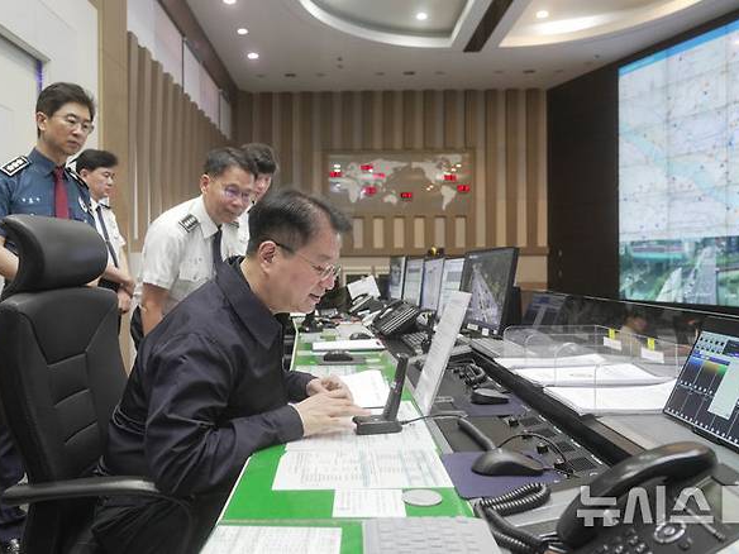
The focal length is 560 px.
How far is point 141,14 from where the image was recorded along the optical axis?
158 inches

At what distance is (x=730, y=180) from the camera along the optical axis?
4.99 meters

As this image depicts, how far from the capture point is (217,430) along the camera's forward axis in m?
1.00

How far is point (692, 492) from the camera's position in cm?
63

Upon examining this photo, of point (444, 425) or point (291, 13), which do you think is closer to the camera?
point (444, 425)

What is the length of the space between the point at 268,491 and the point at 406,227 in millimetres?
6723

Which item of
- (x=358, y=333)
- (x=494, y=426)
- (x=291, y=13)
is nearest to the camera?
(x=494, y=426)

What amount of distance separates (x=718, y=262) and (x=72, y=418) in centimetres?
550

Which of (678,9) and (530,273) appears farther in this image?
(530,273)

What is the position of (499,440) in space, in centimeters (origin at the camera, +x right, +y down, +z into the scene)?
(26, 33, 115)

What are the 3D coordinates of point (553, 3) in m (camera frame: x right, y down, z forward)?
(1.77, -2.64, 5.45)

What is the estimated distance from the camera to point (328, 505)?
2.66 ft

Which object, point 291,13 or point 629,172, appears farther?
point 629,172

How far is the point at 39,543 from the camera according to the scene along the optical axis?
1.07 m

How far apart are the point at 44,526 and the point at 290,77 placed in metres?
6.41

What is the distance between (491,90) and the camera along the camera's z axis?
7453 mm

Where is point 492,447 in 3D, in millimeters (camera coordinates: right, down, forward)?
(230, 317, 1054)

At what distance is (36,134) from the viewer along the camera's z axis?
297cm

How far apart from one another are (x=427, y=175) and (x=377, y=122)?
0.96m

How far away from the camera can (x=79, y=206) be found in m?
2.30

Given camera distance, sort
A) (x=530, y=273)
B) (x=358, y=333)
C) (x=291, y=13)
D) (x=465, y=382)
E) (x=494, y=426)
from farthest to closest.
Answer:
(x=530, y=273) → (x=291, y=13) → (x=358, y=333) → (x=465, y=382) → (x=494, y=426)

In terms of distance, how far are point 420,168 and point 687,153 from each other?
314cm

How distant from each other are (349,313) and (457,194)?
3961mm
